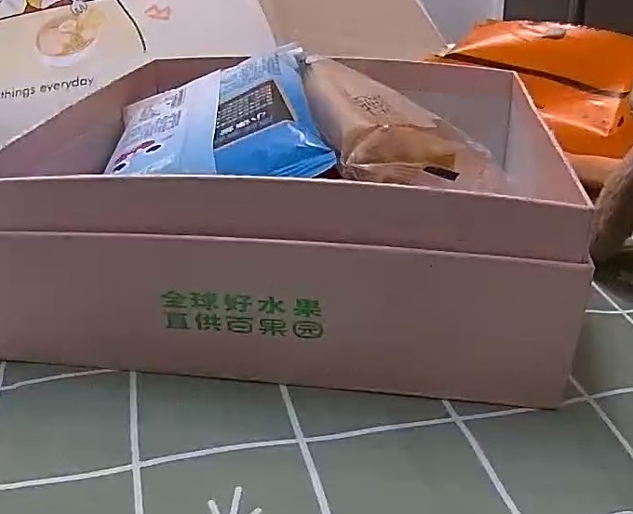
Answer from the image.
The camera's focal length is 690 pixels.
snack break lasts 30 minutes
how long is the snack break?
the snack break lasts 30 minutes.
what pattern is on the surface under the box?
it has a grid of white lines on a grey-green background.
Distance from camera: which is greater, the blue snack packet at pixel (232,131) or the pink box at pixel (272,302)?
blue snack packet
The brown wrapped pastry at pixel (393,140) is less than 40 centimetres from camera, true? Reply YES or NO.
YES
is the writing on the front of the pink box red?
no, it's green
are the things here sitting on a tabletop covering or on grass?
a grid-patterned covering, not grass
Check which of the surface at (280,4) and the surface at (151,495) is farther from the camera.
surface at (280,4)
